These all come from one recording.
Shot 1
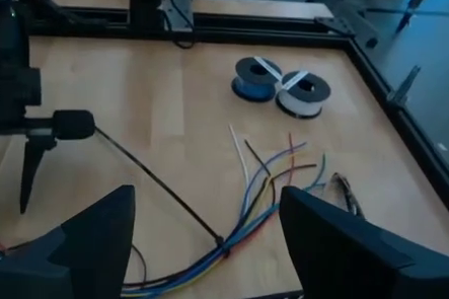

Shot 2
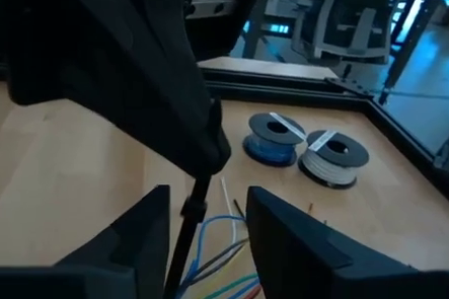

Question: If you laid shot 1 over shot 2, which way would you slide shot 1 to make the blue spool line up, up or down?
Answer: Down

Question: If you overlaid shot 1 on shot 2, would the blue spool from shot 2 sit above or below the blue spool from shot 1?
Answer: Below

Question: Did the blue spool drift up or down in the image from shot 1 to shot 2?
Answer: Down

